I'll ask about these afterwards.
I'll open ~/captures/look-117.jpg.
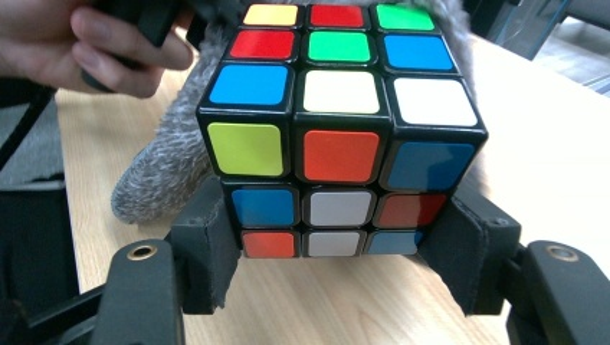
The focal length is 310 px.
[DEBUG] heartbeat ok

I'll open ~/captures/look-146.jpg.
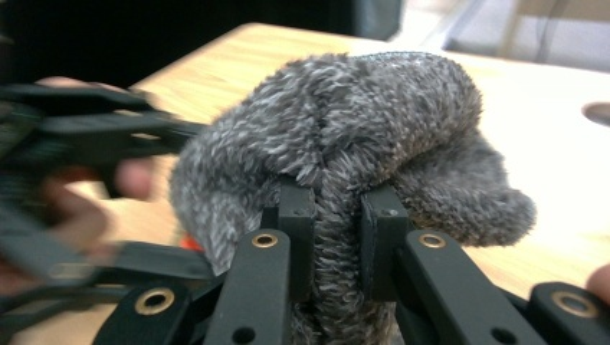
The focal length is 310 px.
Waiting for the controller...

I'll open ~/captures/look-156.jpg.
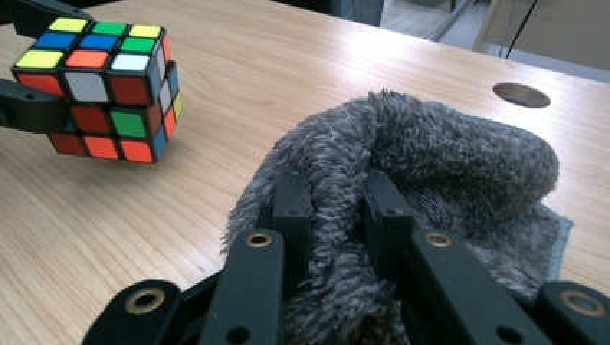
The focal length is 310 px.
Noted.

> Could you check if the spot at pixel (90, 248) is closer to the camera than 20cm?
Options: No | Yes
Yes
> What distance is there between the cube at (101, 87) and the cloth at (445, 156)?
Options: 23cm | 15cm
15cm
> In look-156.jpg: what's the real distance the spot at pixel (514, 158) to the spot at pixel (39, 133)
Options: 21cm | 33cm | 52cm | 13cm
21cm
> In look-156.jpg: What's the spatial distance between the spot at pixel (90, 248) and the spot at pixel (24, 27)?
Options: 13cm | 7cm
13cm
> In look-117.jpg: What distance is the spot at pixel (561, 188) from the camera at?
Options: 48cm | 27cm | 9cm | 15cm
27cm
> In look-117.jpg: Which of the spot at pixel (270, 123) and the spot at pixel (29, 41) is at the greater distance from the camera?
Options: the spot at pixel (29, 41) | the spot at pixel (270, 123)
the spot at pixel (29, 41)
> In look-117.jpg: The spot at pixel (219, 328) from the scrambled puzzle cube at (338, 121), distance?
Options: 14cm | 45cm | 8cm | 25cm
14cm
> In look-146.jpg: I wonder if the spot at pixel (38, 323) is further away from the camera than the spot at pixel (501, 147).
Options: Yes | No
No
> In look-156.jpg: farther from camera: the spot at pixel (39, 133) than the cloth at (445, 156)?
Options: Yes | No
Yes
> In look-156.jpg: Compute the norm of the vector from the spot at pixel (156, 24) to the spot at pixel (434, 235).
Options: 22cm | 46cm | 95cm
46cm
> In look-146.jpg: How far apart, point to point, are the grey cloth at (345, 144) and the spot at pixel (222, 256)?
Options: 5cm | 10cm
5cm
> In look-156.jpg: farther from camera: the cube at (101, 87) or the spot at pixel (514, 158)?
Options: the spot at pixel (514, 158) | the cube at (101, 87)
the cube at (101, 87)
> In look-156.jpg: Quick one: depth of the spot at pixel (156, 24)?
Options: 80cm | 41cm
41cm
